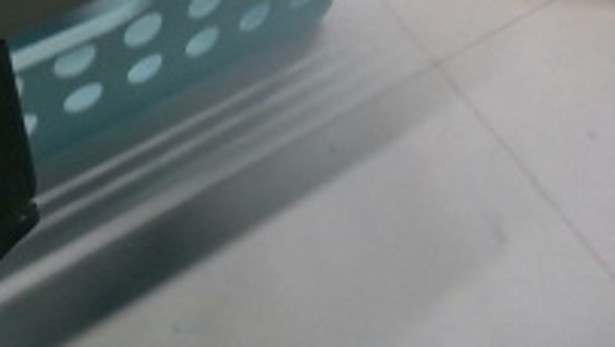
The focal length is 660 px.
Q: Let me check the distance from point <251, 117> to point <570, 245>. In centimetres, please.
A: 8.8 centimetres
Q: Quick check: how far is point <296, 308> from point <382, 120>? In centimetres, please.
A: 5.6 centimetres
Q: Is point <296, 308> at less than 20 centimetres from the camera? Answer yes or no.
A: yes
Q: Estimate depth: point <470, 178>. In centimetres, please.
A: 17.3 centimetres
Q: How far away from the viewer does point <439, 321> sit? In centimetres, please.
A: 15.5 centimetres
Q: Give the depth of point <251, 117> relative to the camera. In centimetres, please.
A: 17.0 centimetres
